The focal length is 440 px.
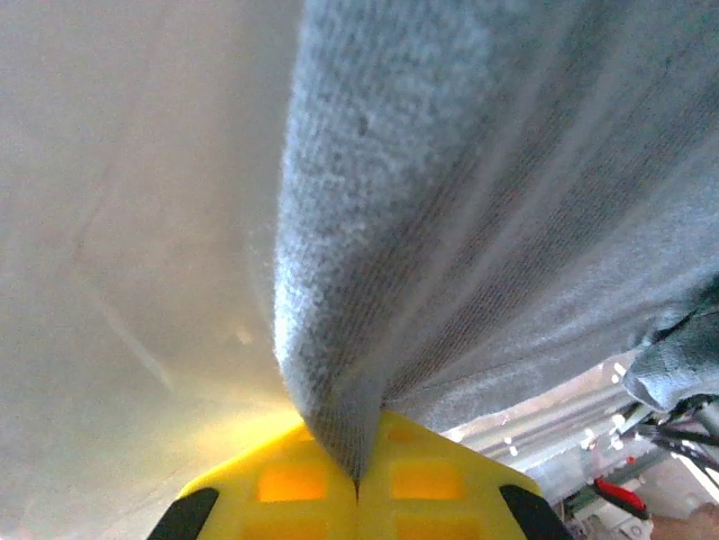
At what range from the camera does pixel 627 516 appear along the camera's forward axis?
2.639 ft

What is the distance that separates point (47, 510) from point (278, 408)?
0.042 m

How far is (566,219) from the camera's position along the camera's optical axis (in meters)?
0.088

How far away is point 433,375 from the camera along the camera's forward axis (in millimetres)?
101

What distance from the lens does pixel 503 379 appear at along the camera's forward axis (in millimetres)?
133

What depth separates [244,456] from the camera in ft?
0.234

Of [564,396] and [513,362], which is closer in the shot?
[513,362]

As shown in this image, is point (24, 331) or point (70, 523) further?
point (70, 523)

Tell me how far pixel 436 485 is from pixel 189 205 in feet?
0.191

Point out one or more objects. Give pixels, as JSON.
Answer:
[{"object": "grey cloth", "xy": [449, 203]}]

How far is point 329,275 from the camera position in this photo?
0.203 feet

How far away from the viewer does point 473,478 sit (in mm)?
65

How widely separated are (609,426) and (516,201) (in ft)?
1.019

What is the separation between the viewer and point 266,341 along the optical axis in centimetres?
6.6

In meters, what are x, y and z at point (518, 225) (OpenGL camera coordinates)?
(0.030, 0.008, -0.081)

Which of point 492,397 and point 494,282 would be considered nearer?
point 494,282

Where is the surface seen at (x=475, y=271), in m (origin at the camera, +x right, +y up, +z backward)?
(0.023, 0.000, -0.084)

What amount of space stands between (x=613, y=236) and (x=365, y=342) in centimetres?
6.8
